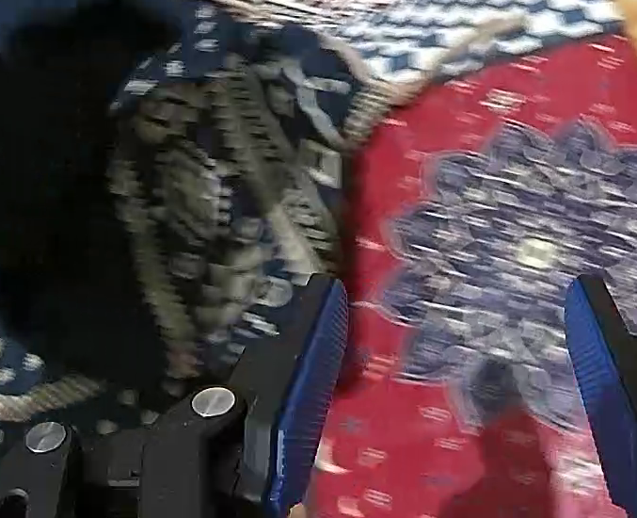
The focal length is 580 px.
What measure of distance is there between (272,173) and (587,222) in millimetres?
127

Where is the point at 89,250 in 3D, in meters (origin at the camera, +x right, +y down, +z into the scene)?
(-0.104, 0.000, 0.249)

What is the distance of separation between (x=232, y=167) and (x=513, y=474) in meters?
0.165

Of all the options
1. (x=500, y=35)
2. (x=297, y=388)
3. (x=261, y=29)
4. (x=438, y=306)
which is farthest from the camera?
(x=261, y=29)

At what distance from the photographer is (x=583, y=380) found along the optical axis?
3.82 inches

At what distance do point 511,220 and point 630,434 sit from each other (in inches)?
5.20

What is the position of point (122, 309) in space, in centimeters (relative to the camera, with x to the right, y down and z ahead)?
(-8.6, 2.4, 24.3)

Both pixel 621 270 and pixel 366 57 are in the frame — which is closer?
pixel 621 270

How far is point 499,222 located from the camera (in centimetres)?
19.7

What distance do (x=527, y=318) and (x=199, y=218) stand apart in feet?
0.462

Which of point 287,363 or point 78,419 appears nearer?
point 287,363

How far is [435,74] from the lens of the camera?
9.84 inches

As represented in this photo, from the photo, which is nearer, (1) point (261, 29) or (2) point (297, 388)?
(2) point (297, 388)

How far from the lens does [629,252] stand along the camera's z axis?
16.8 cm

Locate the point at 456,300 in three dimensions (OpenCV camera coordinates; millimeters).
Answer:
(46, 15, 193)

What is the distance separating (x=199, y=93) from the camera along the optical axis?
10.40 inches

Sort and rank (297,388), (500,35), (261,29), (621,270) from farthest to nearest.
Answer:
1. (261,29)
2. (500,35)
3. (621,270)
4. (297,388)

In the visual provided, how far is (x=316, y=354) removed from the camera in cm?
10.0

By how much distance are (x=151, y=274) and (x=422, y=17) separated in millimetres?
201

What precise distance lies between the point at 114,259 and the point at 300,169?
0.309ft

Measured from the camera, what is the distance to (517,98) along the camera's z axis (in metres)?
0.220

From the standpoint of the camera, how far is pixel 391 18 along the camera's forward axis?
1.046 ft

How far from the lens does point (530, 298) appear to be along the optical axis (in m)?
0.179
